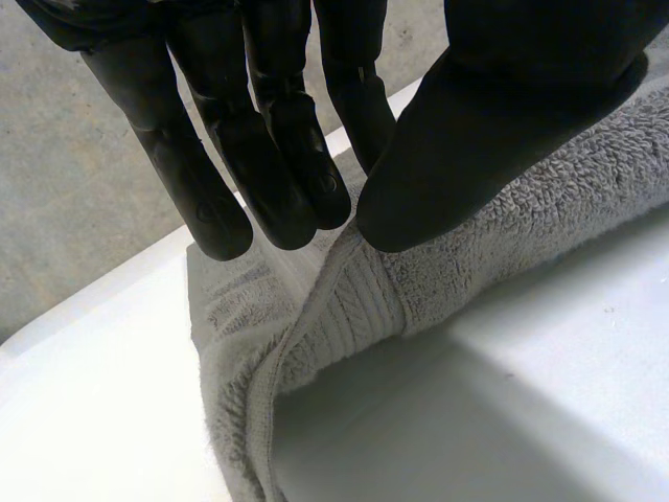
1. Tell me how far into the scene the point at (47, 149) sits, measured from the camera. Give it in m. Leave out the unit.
0.543
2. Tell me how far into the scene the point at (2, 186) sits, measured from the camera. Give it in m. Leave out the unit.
0.537
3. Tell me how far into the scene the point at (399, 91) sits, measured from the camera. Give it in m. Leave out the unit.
0.689
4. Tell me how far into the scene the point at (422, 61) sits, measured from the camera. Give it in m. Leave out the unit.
0.699
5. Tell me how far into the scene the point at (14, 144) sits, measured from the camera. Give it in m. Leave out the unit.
0.529
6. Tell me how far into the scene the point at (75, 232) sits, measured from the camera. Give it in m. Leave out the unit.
0.582
